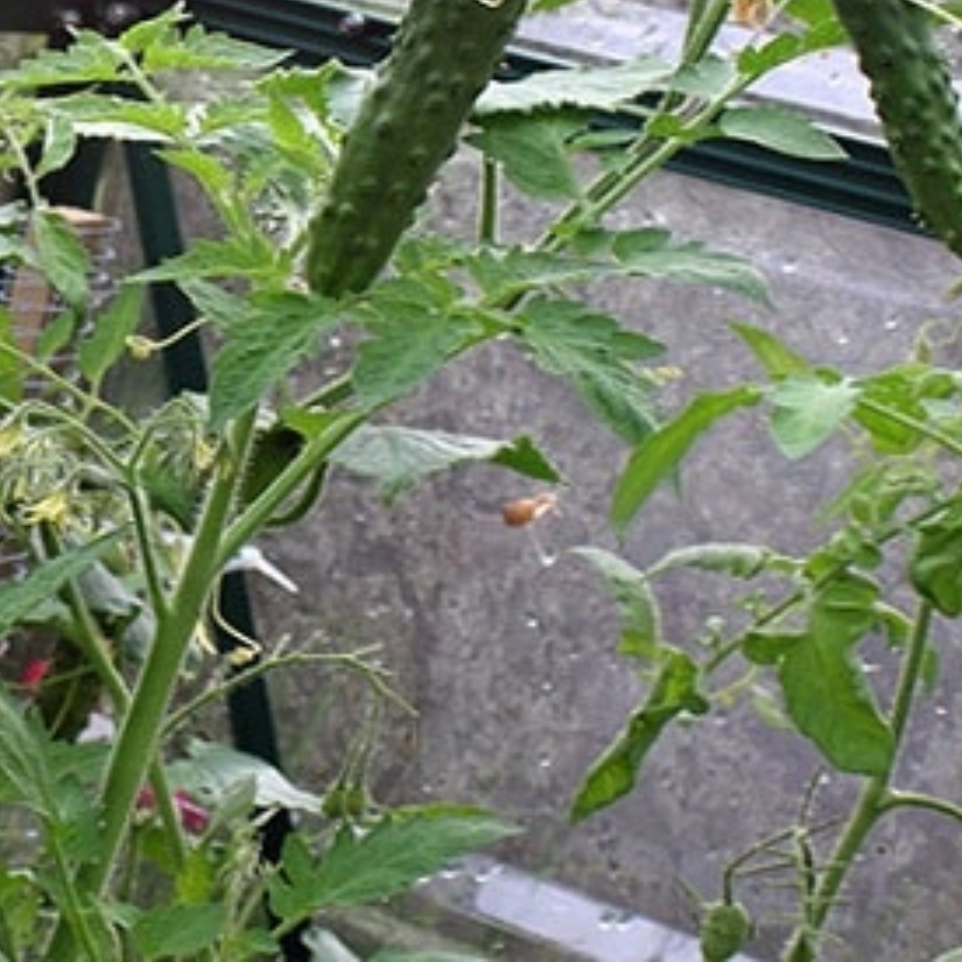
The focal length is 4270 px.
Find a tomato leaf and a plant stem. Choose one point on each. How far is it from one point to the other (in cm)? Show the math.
Tomato leaf: at (837, 680), depth: about 155.3 cm
Plant stem: at (865, 802), depth: about 166.6 cm
Difference in the image plane: about 6.8 cm
Depth difference = 166.6 - 155.3 = 11.3 cm
Total distance = sqrt(difference in the image plane^2 + depth difference^2) = sqrt(6.8^2 + 11.3^2) = 13.2 cm
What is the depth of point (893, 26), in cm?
124.6
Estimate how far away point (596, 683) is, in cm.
202.5
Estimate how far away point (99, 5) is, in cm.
213.8
